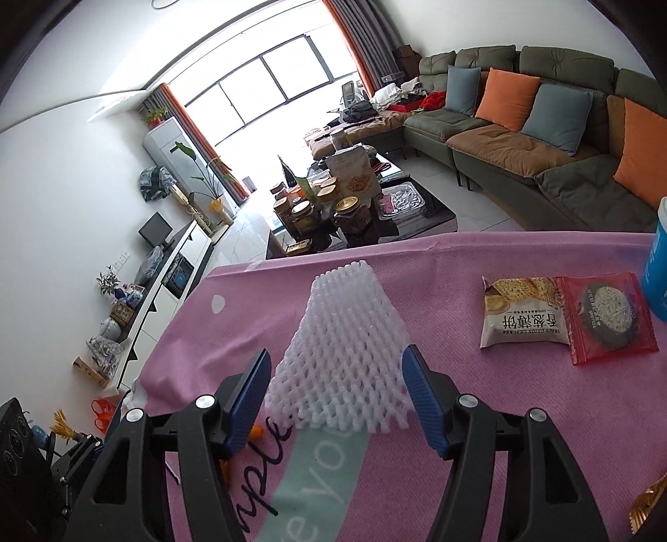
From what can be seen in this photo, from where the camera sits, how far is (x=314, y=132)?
3.565 metres

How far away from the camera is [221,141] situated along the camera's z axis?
3.676 meters

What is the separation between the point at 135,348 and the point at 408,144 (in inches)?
100.24

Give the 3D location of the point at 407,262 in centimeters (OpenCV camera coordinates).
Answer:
(5.2, -1.9, 18.1)

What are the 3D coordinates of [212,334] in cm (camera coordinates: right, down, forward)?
(-12.8, 4.7, 24.2)

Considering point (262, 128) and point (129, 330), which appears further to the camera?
point (262, 128)

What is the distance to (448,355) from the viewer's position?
128mm

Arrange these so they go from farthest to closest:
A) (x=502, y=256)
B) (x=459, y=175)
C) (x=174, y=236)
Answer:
(x=174, y=236) → (x=459, y=175) → (x=502, y=256)

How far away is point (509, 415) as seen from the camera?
6.7 cm

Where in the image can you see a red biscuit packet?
[607,317]

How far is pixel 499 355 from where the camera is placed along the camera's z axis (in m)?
0.113

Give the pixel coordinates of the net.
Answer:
(346, 359)

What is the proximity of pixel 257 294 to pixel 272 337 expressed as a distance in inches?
2.72

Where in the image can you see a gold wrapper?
(643, 504)

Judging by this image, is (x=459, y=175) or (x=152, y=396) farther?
(x=459, y=175)

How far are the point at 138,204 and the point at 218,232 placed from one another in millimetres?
1063

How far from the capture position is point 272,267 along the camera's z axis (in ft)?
0.876

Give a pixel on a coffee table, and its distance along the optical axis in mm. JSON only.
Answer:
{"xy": [432, 214], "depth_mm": 693}

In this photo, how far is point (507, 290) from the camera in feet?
0.403

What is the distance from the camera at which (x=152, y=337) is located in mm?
1462

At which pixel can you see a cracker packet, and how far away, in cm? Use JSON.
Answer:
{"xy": [521, 311], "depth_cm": 11.1}

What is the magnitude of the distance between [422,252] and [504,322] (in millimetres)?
83
